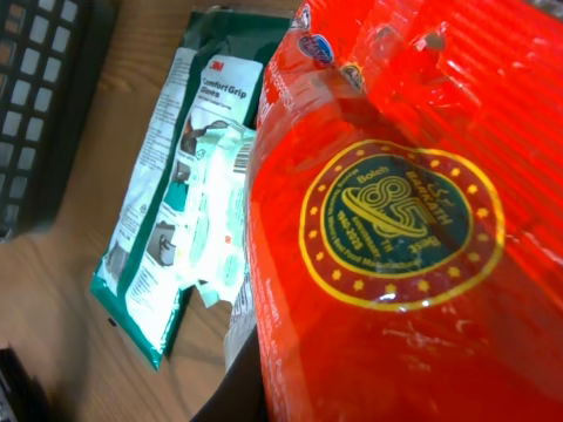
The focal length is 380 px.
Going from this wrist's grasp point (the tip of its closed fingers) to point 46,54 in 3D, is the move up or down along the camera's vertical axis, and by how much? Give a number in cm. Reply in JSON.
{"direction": "up", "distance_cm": 21.1}

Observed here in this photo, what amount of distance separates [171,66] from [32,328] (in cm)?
40.2

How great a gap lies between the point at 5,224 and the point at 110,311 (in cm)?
22.1

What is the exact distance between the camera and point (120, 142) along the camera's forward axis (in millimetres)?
432

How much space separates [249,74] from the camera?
292 mm

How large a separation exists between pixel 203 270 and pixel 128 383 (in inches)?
6.60

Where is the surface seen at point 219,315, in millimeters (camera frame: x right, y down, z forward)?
(-46, 79, 291)

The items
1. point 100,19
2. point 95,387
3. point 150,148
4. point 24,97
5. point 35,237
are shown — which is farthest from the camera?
point 35,237

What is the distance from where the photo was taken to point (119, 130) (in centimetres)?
43.8

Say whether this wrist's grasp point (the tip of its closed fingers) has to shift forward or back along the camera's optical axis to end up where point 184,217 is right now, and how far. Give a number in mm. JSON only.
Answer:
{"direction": "forward", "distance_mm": 198}

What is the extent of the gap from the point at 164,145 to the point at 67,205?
229 millimetres

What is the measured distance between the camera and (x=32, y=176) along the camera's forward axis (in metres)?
0.479

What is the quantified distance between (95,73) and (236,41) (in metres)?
0.267

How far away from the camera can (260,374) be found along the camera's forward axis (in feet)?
0.217

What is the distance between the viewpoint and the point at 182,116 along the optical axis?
0.338 meters

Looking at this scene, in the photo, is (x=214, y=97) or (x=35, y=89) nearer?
(x=214, y=97)

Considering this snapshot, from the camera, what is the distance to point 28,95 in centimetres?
44.4

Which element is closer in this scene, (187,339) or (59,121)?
(187,339)

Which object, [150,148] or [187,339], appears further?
[150,148]

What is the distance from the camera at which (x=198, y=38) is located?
349mm

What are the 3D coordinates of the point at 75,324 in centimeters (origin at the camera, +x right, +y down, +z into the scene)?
(-23.1, 12.8, 44.3)

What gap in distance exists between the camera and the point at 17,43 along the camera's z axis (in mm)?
419

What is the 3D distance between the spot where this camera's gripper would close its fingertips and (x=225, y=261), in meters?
0.174

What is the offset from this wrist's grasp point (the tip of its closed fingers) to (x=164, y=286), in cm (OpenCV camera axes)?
(-10.0, 2.7, 22.2)

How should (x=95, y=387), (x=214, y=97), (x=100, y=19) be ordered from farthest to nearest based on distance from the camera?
(x=100, y=19), (x=95, y=387), (x=214, y=97)

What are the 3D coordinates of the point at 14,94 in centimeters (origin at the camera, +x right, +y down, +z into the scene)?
(-29.2, -12.8, 43.3)

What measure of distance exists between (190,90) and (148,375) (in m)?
0.251
